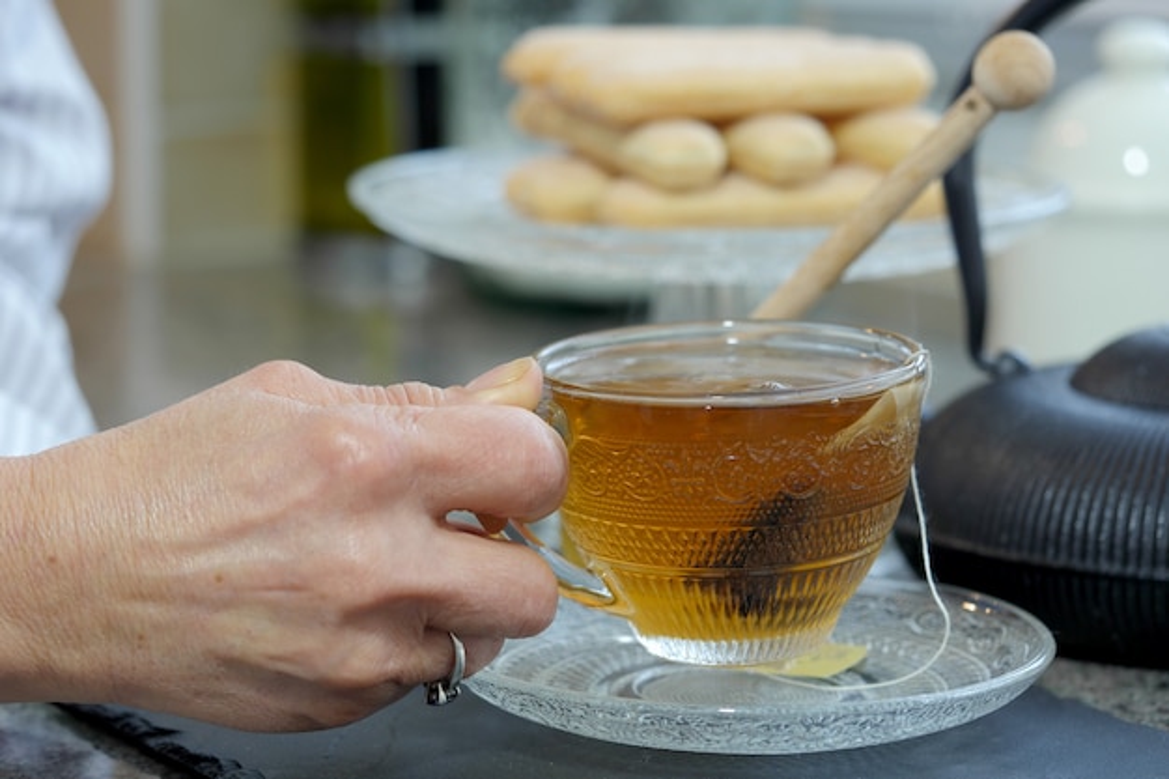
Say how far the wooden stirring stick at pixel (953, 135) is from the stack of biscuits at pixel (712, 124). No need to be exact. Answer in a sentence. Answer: The distance is about 31cm.
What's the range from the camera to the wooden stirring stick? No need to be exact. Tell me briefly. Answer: 65cm.
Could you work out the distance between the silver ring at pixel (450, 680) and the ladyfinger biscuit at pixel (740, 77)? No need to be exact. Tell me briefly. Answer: Roughly 40cm in a straight line.
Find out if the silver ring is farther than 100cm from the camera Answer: No.
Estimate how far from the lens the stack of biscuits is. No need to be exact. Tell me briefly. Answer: Maybe 96cm.
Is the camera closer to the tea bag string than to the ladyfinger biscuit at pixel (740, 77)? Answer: Yes.
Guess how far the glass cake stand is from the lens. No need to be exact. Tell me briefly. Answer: Looks like 85cm.
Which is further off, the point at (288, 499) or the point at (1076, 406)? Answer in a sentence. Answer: The point at (1076, 406) is deeper.
